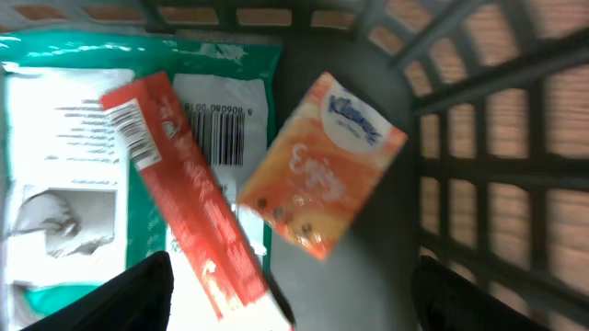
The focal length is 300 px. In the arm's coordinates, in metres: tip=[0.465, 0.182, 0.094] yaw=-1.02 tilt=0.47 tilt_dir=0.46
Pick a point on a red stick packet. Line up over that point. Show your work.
Red stick packet: at (142, 106)
Spot straight below the gripper: (290, 242)
Error right in the picture ≈ -0.072 m
Error up in the picture ≈ 0.063 m
Picture right, in the arm's axes = (cos(yaw), sin(yaw)) = (cos(-1.02), sin(-1.02)) = (0.523, -0.852)
Picture up, in the arm's axes = (-sin(yaw), cos(yaw)) = (0.852, 0.523)
Move = error right × picture right + error up × picture up = -0.072 × (0.523, -0.852) + 0.063 × (0.852, 0.523) = (0.016, 0.094) m
Target = tip + move = (0.465, 0.182) + (0.016, 0.094) = (0.481, 0.276) m
Distance to move = √(0.016² + 0.094²) = 0.095 m
Already lined up (within 0.02 m)? 0.095 ≥ 0.02, so no
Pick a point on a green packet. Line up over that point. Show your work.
Green packet: at (72, 173)
Spot straight below the gripper: (290, 242)
Error right in the picture ≈ -0.108 m
Error up in the picture ≈ 0.030 m
Picture right, in the arm's axes = (cos(yaw), sin(yaw)) = (cos(-1.02), sin(-1.02)) = (0.523, -0.852)
Picture up, in the arm's axes = (-sin(yaw), cos(yaw)) = (0.852, 0.523)
Move = error right × picture right + error up × picture up = -0.108 × (0.523, -0.852) + 0.030 × (0.852, 0.523) = (-0.031, 0.108) m
Target = tip + move = (0.465, 0.182) + (-0.031, 0.108) = (0.434, 0.290) m
Distance to move = √((-0.031)² + 0.108²) = 0.112 m
Already lined up (within 0.02 m)? 0.112 ≥ 0.02, so no
